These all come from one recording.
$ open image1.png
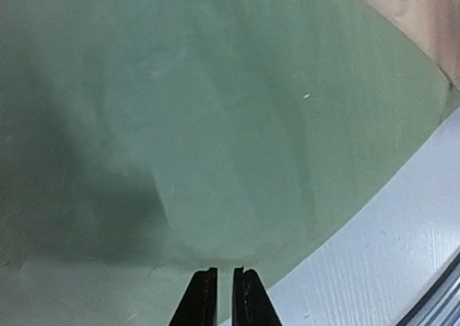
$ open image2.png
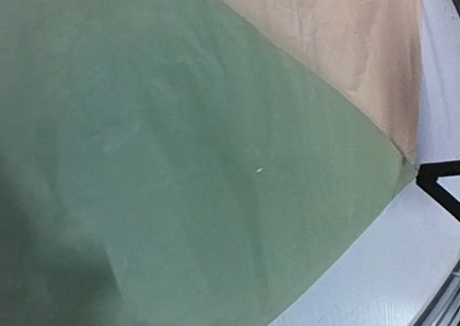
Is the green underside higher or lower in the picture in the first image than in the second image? Higher
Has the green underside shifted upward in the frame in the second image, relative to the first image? No
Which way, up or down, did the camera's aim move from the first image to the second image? Up
